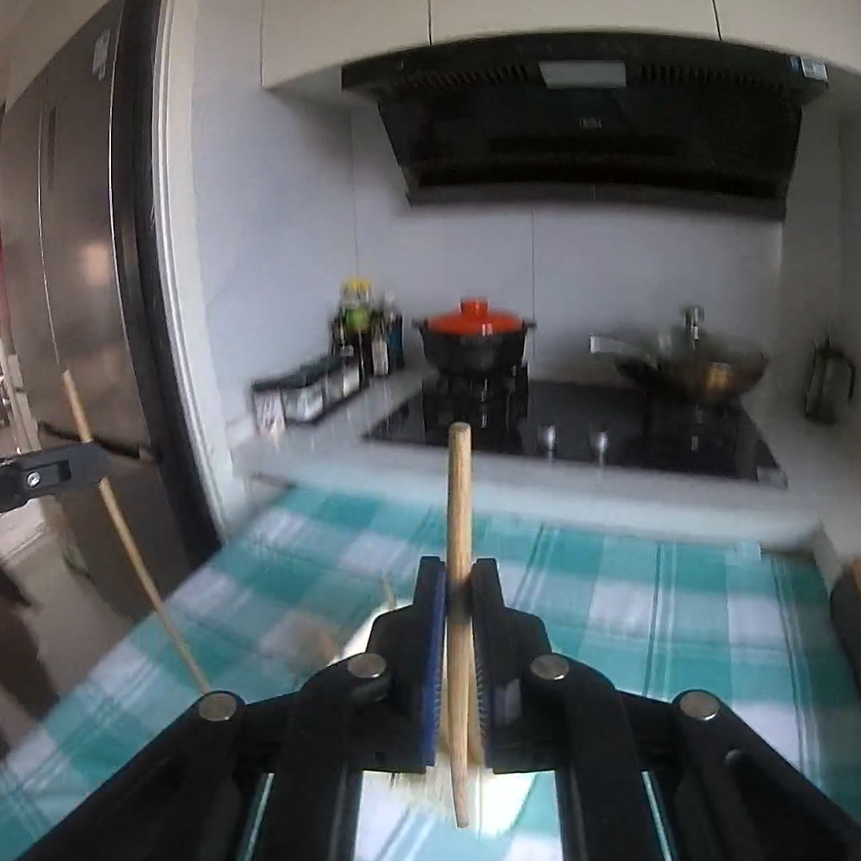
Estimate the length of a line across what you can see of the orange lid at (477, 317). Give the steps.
Real size ≈ 16.0 cm
Edge pixels: (435, 317), (516, 317)
Size in pixels = 516 - 435 = 81 px
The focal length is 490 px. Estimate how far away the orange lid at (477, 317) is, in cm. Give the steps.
Depth = focal length * real size / size in pixels = 490 * 16.0 / 81 = 96.8 cm
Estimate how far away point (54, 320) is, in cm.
88.8
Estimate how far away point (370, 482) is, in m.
0.786
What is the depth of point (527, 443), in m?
0.842
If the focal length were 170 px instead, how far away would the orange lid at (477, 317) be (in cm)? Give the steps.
Depth = focal length * real size / size in pixels = 170 * 16.0 / 81 = 33.6 cm
